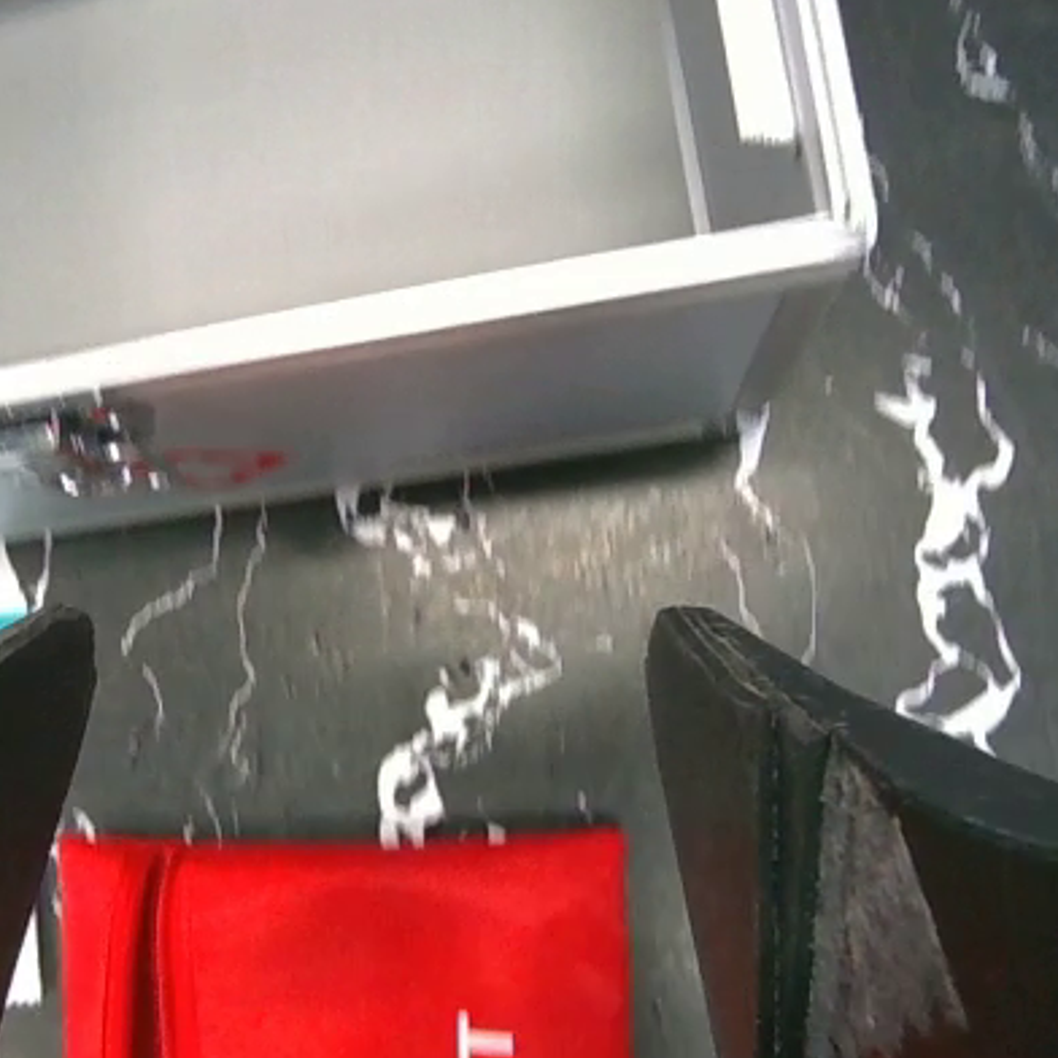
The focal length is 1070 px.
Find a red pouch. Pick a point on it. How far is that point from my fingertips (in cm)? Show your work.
Where the fingertips would meet: pixel (367, 623), depth ≈ 14.9 cm
Red pouch: pixel (257, 991), depth ≈ 24.0 cm
Ahead = object depth − fingertip depth = 24.0 − 14.9 = 9.1 cm
Right of the fingertips ≈ -3.0 cm
Down from the fingertips ≈ 9.4 cm
Straight-line distance = √(ahead² + right² + down²) = √(9.1² + (-3.0)² + 9.4²) = 13.4 cm
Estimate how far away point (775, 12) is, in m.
0.157
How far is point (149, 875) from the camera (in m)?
0.248
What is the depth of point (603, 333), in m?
0.162
